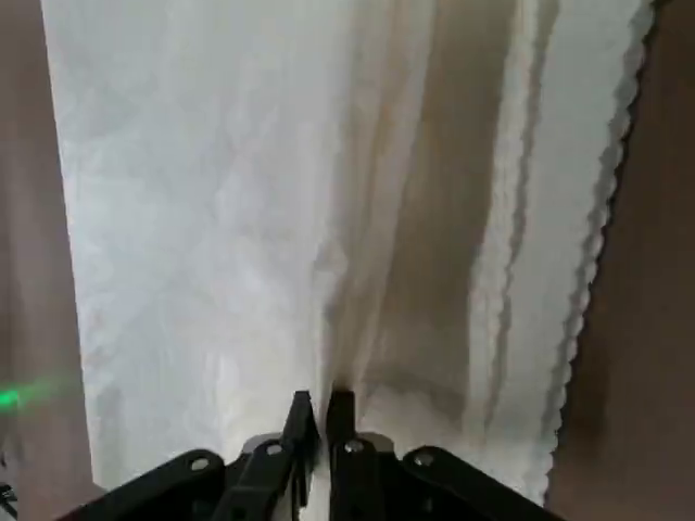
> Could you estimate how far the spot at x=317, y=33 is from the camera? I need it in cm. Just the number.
14.6
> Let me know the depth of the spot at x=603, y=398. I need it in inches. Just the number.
4.3
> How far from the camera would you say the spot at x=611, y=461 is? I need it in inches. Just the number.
4.3
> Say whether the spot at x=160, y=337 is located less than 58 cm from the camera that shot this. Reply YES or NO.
YES
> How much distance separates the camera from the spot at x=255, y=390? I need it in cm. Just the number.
20.7
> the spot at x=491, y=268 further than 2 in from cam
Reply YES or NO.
YES
